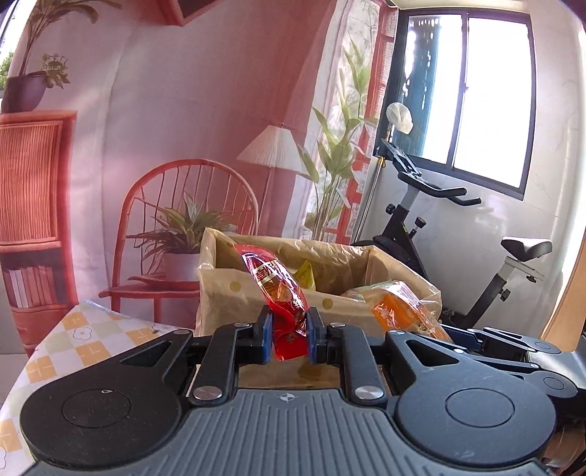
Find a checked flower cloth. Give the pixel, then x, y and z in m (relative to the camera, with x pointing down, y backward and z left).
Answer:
[92,344], at (0.170, -0.373, 0.345)

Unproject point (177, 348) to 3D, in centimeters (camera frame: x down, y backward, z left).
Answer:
(3.3, -8.2, 3.7)

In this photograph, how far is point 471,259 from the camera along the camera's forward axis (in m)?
1.17

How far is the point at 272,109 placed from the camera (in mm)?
696

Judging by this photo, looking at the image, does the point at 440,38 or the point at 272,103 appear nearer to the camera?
the point at 272,103

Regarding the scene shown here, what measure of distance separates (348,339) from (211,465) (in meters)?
0.07

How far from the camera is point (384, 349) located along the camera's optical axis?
8.9 centimetres

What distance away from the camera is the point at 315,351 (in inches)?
4.09

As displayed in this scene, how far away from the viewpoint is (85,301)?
481 millimetres

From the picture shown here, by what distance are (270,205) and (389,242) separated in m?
0.72

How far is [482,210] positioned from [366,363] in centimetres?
144.3

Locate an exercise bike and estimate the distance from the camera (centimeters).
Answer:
(400, 227), 123.2 centimeters

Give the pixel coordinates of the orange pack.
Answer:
(403, 311)

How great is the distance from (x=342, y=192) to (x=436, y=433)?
1031 millimetres

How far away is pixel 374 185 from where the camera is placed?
5.236ft

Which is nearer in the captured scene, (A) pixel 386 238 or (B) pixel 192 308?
(B) pixel 192 308

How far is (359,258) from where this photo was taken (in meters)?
0.48

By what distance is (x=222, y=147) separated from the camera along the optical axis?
654 mm

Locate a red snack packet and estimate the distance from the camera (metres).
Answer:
(280, 289), 0.148 metres

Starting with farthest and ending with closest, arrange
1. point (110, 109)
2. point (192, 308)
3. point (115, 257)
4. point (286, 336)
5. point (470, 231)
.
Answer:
point (470, 231) → point (192, 308) → point (115, 257) → point (110, 109) → point (286, 336)

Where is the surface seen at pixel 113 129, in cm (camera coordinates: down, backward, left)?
(-25.7, -46.4, 37.4)

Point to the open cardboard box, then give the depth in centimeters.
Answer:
(330,304), 25.7 centimeters
